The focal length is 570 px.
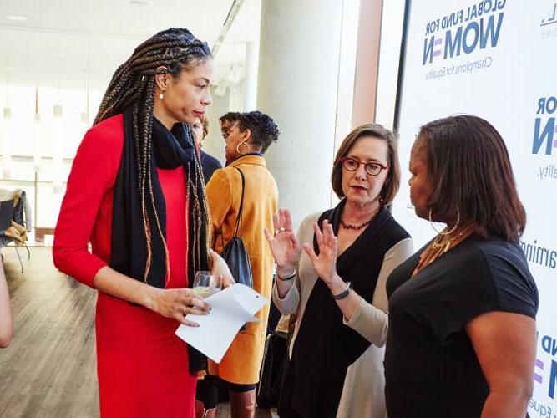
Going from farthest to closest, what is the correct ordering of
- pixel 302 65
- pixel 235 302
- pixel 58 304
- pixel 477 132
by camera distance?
pixel 58 304 → pixel 302 65 → pixel 235 302 → pixel 477 132

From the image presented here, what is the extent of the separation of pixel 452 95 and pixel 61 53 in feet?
29.7

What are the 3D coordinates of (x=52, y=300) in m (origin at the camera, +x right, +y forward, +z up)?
(-2.57, 6.47, -1.04)

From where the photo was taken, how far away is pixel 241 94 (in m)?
10.9

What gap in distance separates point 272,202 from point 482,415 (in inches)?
77.4

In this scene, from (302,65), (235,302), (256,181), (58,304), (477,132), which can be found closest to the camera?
(477,132)

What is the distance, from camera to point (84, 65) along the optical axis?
11029 millimetres

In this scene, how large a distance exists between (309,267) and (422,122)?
4.17 ft

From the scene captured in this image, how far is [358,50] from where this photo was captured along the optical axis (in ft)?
12.1

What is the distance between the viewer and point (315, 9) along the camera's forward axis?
430 cm

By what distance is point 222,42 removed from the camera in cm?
923

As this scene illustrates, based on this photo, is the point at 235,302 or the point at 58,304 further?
the point at 58,304

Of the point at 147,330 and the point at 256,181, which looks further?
the point at 256,181

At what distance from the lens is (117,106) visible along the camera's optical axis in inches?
69.3

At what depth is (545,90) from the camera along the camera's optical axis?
1817mm

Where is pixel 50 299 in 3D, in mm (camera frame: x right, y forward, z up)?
(-2606, 6510, -1036)

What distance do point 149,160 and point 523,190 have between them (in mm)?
1201

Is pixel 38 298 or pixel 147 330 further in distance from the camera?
pixel 38 298

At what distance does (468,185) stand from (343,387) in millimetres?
823

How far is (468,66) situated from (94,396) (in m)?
3.17

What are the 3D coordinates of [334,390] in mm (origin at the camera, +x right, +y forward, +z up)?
(180, 1832, -584)

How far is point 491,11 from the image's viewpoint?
223 centimetres

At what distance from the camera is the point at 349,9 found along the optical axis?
15.1ft
